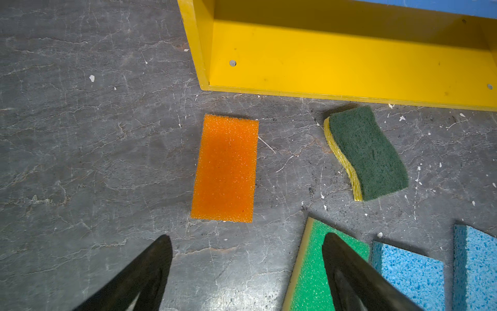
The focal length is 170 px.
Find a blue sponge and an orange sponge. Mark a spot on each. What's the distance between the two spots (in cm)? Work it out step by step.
Blue sponge: at (411, 271), depth ≈ 19.7 cm
Orange sponge: at (225, 178), depth ≈ 19.8 cm
Gap across the image ≈ 23.3 cm
Depth gap = 19.8 − 19.7 = 0.1 cm
Straight-line distance = √(gap across the image² + depth gap²) = √(23.3² + 0.1²) = 23.3 cm
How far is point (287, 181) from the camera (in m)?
0.226
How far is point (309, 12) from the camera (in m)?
0.289
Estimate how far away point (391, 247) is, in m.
0.202
